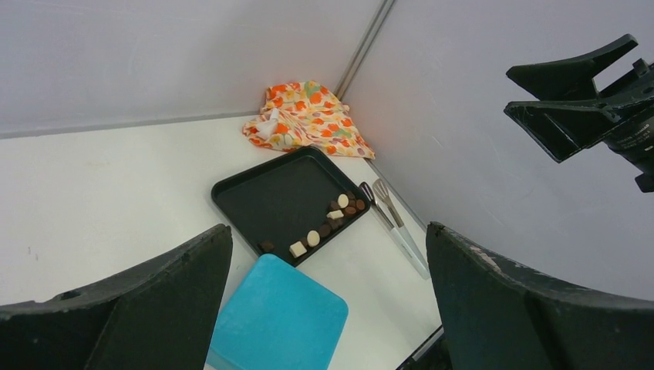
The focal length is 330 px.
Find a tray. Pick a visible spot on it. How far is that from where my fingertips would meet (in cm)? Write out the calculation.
Where the fingertips would meet: at (328, 228), depth ≈ 14.9 cm
Tray: at (273, 200), depth ≈ 75.1 cm
Forward = object depth - fingertip depth = 75.1 - 14.9 = 60.2 cm
Right of the fingertips ≈ -13.1 cm
Down from the fingertips ≈ 1.2 cm
Distance = √(forward² + right² + down²) = √(60.2² + (-13.1)² + 1.2²) = 61.6 cm
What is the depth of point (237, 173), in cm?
75.9
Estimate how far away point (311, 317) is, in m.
0.545
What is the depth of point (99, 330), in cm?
6.3
